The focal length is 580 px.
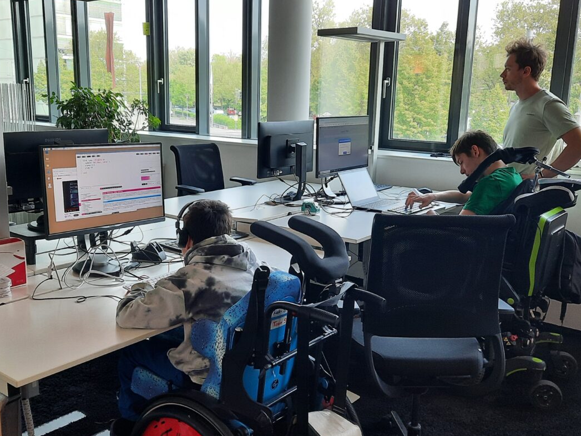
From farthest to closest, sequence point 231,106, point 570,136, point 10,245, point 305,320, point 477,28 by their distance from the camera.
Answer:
point 231,106, point 477,28, point 570,136, point 10,245, point 305,320

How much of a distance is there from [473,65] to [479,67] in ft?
0.17

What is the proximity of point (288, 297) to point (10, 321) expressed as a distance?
0.86 meters

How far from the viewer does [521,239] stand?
2537 mm

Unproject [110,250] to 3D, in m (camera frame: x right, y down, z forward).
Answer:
(-0.74, 0.14, 2.36)

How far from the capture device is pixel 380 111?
452 centimetres

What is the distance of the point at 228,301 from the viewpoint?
63.4 inches

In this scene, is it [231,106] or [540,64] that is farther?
[231,106]

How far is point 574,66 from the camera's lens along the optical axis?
3668 mm

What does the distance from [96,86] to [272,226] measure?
5.96m

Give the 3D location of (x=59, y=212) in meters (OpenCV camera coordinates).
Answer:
(-0.83, -0.02, 2.05)

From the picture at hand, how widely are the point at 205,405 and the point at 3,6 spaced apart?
25.1 feet

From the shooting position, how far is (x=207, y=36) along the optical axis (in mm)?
5639

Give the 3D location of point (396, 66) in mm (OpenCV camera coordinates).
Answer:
(796, -1142, 4414)

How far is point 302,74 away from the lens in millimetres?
4551

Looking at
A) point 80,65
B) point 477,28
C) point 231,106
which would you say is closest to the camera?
point 477,28

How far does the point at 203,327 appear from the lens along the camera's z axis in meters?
1.59

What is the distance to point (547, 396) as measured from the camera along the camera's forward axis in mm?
2717

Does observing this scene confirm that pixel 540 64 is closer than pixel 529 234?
No

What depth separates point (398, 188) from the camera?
163 inches

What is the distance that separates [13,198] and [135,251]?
1.76ft

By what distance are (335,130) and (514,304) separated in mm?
1495
